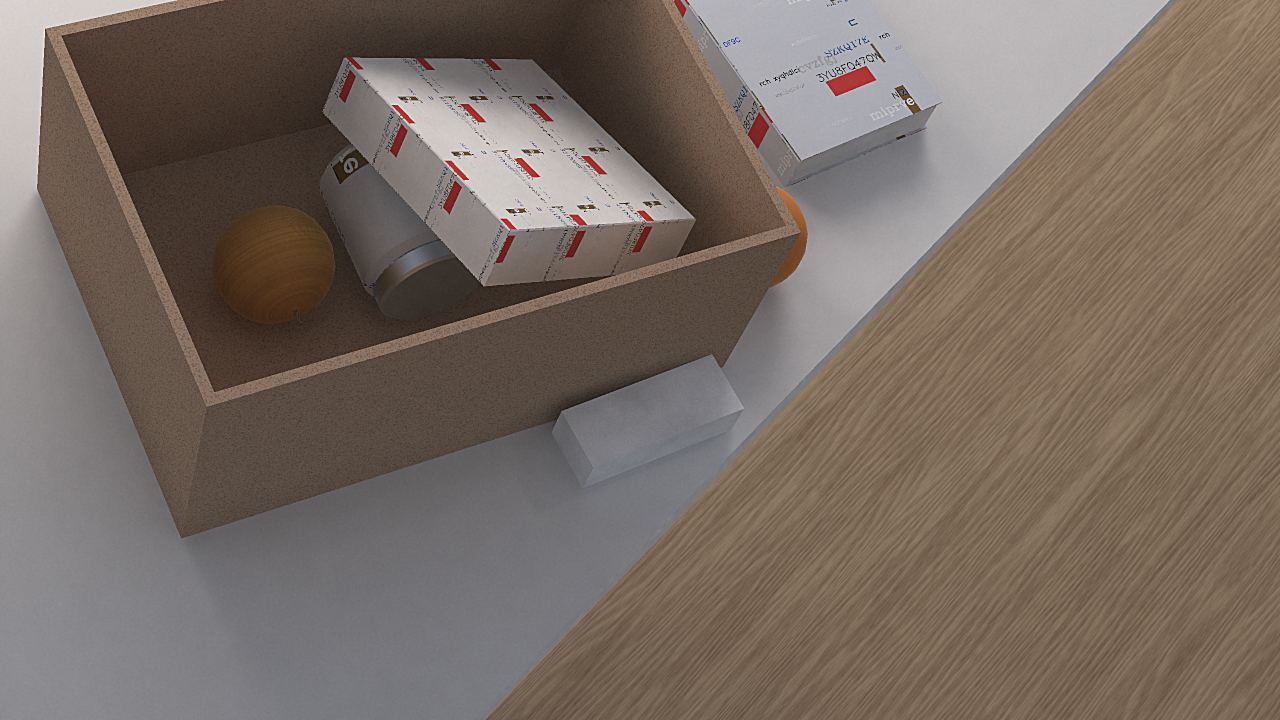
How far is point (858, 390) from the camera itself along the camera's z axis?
240.4cm

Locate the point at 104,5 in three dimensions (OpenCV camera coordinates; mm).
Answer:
(-362, -239, 1559)

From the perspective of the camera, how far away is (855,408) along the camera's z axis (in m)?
2.392

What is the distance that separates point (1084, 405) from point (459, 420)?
1.202 metres

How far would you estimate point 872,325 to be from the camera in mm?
2449

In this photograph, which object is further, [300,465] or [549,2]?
[549,2]

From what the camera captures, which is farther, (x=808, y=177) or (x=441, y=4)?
(x=808, y=177)

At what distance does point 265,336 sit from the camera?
1464 mm

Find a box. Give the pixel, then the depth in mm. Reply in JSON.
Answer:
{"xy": [506, 168], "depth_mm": 1394}

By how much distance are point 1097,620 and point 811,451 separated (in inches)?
13.22

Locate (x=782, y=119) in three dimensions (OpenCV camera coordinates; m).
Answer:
(0.100, -0.168, 1.614)

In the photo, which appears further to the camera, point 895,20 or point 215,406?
point 895,20

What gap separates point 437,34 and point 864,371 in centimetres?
100.0

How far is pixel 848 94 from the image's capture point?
164.0cm

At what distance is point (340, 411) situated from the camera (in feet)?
4.353

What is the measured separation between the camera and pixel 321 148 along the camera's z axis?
154.3 centimetres

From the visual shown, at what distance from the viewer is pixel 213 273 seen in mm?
1476

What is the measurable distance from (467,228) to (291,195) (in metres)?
0.208
